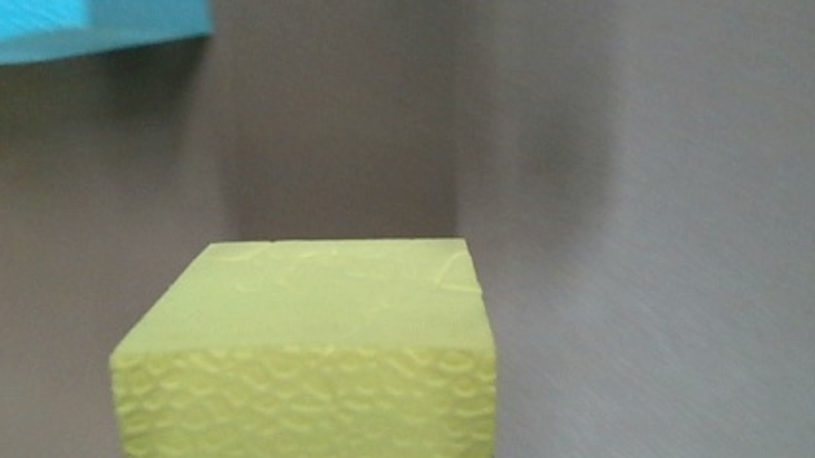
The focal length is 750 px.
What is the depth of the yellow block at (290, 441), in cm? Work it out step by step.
Physical span: about 5.5 cm
Edge pixels: (123, 441), (491, 441)
Span in pixels = 491 - 123 = 368 px
Distance from the camera = focal length * physical span / span in pixels = 750 * 5.5 / 368 = 11.2 cm
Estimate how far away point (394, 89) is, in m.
0.200
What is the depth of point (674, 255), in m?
0.194
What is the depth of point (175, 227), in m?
0.218
